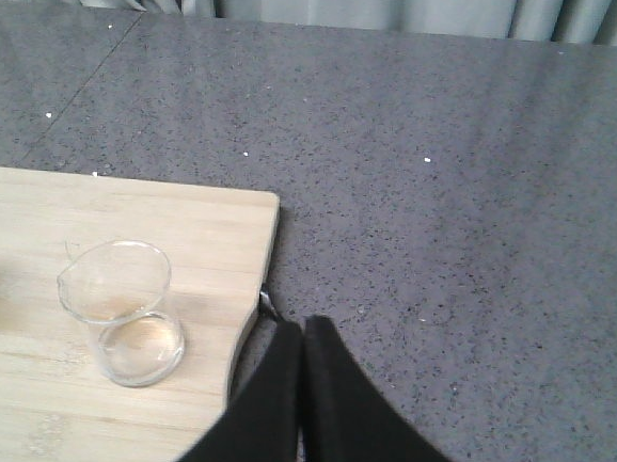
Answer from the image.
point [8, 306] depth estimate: 12 inches
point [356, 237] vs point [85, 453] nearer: point [85, 453]
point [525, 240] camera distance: 15 inches
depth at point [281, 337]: 4 inches
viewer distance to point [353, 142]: 18 inches
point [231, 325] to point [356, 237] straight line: 5 inches
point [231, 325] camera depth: 12 inches
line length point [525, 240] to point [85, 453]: 12 inches
